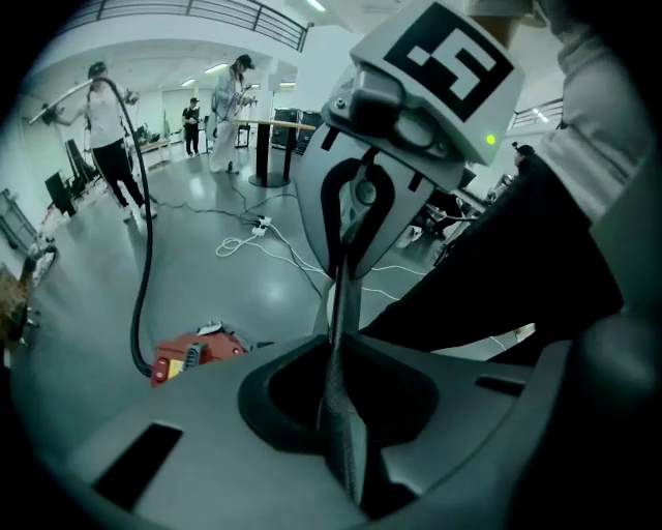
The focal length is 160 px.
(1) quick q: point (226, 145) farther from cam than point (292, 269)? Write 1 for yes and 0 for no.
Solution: 1
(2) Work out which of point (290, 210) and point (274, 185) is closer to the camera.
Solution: Point (290, 210)
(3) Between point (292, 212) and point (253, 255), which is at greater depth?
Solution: Point (292, 212)
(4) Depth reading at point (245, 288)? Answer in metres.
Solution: 0.84m
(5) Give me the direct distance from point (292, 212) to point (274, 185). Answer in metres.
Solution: 0.70m
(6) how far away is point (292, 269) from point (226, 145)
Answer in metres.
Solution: 2.17m
